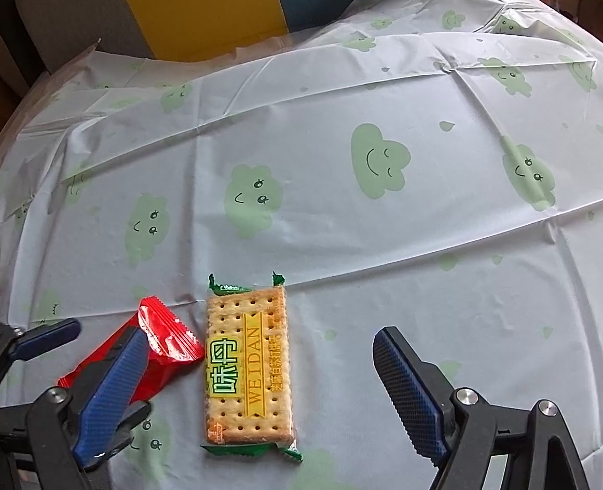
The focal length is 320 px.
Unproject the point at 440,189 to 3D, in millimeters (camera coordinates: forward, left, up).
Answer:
(205, -98, 37)

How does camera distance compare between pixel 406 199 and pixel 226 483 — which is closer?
pixel 226 483

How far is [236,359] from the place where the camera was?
163 mm

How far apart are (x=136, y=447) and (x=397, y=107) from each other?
32.6cm

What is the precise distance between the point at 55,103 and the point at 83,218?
1.240 feet

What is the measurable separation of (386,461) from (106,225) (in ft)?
0.927

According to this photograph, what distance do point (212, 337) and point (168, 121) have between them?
23.5 cm

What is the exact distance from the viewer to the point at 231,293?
0.619 ft

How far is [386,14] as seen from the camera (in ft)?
1.671

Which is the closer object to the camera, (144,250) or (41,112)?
(144,250)

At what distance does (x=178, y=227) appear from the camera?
232 mm

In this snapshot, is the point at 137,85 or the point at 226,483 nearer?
the point at 226,483

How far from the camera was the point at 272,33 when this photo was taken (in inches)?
27.09

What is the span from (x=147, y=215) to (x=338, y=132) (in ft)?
0.565

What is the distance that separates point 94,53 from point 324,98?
712mm

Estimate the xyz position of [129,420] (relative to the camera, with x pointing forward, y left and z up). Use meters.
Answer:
(0.143, 0.094, -0.102)

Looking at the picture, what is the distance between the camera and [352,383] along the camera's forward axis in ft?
0.539

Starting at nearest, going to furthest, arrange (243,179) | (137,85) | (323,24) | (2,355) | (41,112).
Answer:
(2,355) < (243,179) < (41,112) < (137,85) < (323,24)

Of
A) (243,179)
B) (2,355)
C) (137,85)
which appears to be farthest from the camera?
(137,85)

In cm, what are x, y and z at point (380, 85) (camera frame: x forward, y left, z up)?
(25.8, -7.5, 14.2)

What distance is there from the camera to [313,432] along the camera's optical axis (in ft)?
0.509

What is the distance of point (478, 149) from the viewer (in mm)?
212

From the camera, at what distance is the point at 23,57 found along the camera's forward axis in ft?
2.062
